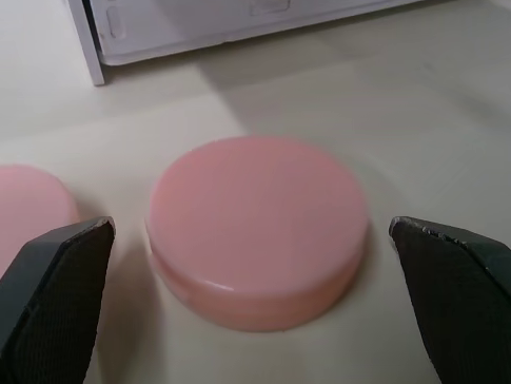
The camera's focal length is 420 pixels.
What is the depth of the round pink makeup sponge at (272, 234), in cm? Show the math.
Physical size ≈ 5.3 cm
Edge pixels: (148, 234), (366, 234)
Apparent size = 366 - 148 = 218 px
Distance from the camera = focal length * physical size / apparent size = 420 * 5.3 / 218 = 10.2 cm
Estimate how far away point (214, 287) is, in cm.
9.2
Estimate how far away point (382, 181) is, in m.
0.13
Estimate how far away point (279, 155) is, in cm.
11.8
